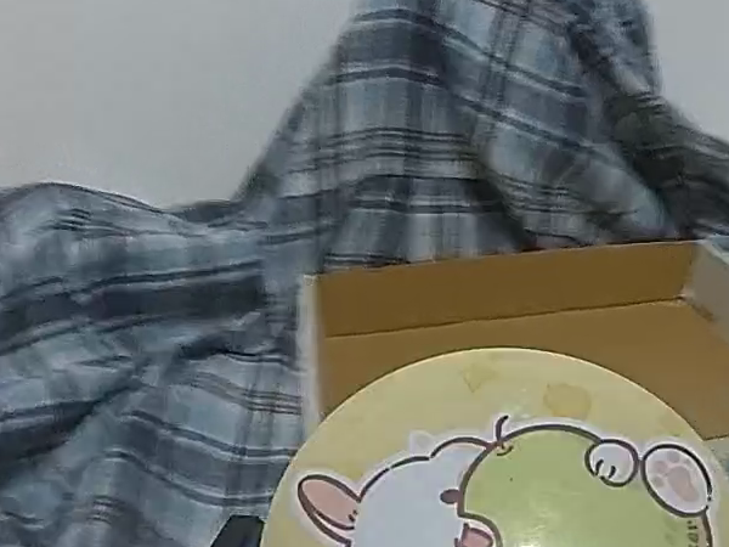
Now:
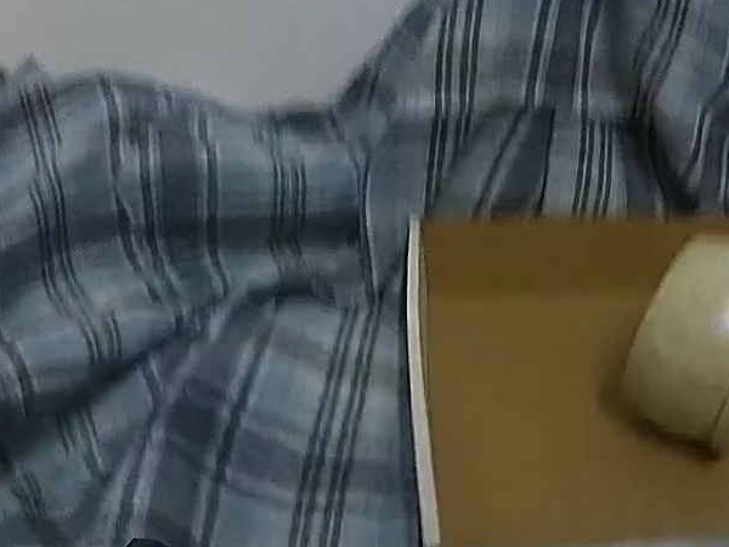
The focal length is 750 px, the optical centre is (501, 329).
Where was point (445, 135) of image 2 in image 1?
[324, 210]
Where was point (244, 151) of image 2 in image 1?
[164, 235]
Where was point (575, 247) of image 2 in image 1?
[439, 290]
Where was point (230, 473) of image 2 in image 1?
[173, 478]
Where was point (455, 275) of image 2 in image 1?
[343, 323]
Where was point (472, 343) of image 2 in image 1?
[360, 374]
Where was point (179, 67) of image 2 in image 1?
[102, 175]
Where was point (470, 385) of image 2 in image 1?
hidden
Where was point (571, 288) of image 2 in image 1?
[441, 325]
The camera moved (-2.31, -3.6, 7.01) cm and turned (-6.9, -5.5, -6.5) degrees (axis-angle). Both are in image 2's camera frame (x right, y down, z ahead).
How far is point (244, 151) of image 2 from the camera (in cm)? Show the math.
In image 1: (164, 235)
Lens distortion: too large to triangulate
Depth by eye ≈ 32.8 cm
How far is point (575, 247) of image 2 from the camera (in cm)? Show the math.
In image 1: (439, 290)
Lens distortion: small
Without the rotation = (439, 290) rotated by (6.9, 5.5, 6.5) degrees = (521, 196)
Parallax in x = 521 − 575 = -54 px
Pixels from centre = 521 − 501 = 20 px
Depth = (focal length × move right − pixels from centre × move ahead) / parallax = (750 × (-2.31) − 20 × 7.01) / (-54) = (-1732.5 − 140.2) / (-54) = -1872.7 / (-54) = 34.7 cm
